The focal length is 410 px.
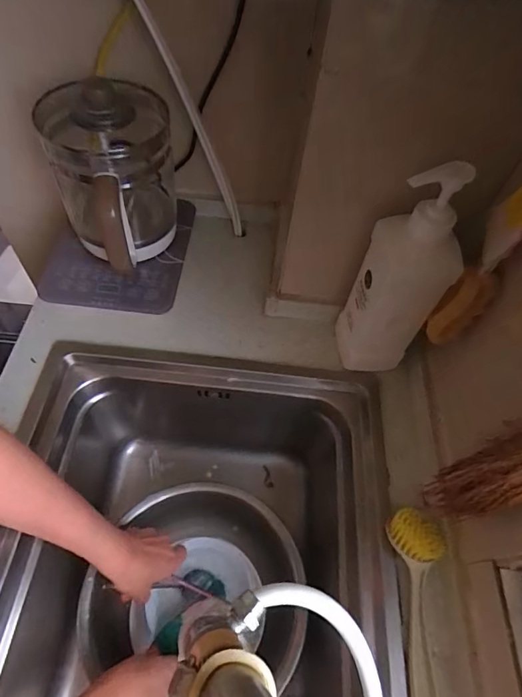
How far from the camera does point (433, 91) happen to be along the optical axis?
48.7 centimetres

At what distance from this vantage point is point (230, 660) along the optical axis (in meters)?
0.145

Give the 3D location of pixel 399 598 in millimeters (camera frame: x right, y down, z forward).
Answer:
(145, 262, 434)

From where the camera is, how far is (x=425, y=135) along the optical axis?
54.2 cm

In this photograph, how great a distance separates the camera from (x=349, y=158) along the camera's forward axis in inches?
21.38

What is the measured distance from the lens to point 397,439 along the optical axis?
0.522m

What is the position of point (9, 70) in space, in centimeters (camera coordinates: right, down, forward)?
(-38.6, -42.7, 63.5)

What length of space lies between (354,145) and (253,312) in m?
0.255

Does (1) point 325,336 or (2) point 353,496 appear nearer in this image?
(2) point 353,496

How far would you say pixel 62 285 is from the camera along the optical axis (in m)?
0.569

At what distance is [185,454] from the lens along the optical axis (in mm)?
705

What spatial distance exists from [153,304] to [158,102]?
247 mm

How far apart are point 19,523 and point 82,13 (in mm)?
601

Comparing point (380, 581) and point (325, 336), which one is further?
point (325, 336)

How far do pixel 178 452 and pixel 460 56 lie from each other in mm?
661

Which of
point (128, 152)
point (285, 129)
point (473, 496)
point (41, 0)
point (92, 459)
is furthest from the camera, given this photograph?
point (285, 129)

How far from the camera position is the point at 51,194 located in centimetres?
81.3

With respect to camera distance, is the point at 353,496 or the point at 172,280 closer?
the point at 353,496

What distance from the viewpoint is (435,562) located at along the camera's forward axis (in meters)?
0.436

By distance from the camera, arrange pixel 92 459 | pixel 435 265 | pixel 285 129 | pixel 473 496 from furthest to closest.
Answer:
pixel 285 129 → pixel 92 459 → pixel 435 265 → pixel 473 496

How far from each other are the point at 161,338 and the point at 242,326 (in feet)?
0.375

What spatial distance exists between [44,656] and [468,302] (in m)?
0.706

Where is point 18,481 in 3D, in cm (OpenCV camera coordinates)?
(-21.0, 11.5, 35.8)
